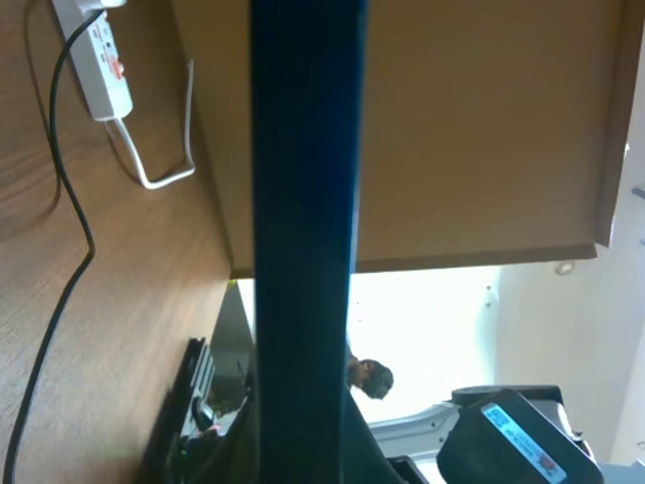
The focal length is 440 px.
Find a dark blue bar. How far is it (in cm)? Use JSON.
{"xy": [307, 32], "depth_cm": 5.0}
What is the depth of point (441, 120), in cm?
79.9
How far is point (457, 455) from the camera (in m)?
0.165
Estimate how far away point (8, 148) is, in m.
0.321
